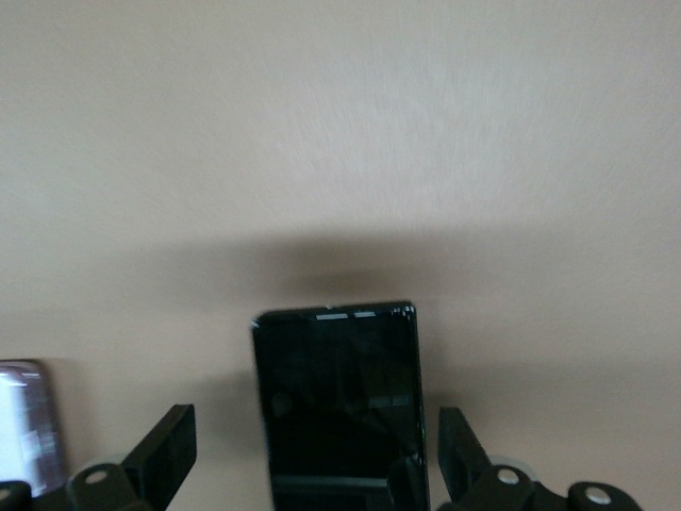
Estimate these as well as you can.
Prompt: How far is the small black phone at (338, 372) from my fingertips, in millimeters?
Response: 19 millimetres.

